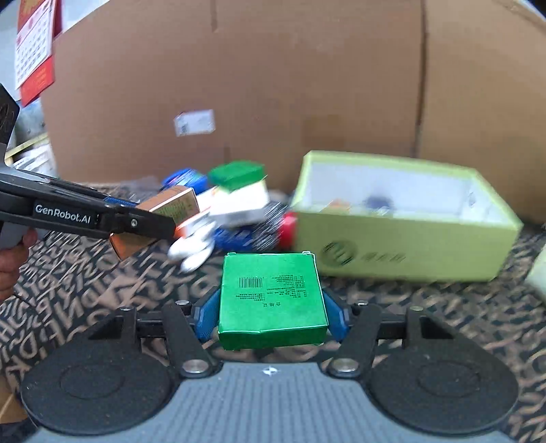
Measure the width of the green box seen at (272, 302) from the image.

5.1 cm

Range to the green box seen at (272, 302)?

12.1 cm

